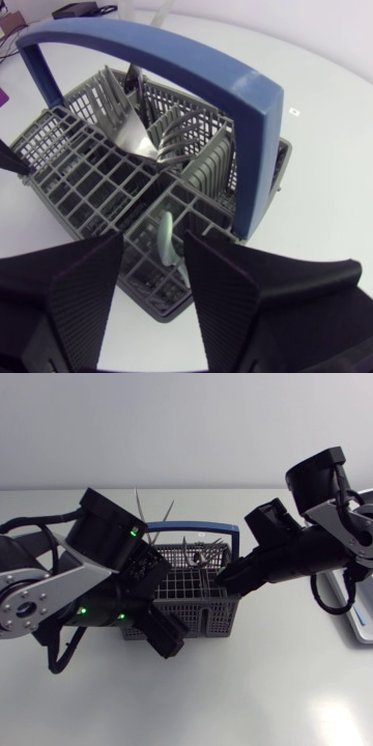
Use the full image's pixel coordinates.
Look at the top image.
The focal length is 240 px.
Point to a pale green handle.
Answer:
(168,241)

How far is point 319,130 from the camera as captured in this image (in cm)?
32.3

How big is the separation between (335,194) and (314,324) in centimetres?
28.9

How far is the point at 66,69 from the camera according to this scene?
48.1 cm

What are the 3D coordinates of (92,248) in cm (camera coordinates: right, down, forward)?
(-3.0, 2.0, 7.0)

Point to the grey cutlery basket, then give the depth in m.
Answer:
(67, 192), 0.156 m

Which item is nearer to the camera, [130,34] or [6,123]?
[130,34]

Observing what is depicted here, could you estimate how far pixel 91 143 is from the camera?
179 millimetres

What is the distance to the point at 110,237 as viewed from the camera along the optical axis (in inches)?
3.40

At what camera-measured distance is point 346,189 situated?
270mm

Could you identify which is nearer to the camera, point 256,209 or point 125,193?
point 256,209

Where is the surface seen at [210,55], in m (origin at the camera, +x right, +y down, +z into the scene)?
(0.009, -0.043, 0.069)

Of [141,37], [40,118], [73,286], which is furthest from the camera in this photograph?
[40,118]

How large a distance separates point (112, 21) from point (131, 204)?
0.108 metres

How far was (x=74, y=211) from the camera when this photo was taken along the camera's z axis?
0.150 m

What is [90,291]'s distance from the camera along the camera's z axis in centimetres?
6.1

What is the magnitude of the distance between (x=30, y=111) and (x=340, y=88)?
2.153 feet

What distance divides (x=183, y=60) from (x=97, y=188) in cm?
11.7

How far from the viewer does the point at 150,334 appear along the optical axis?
20.4 cm
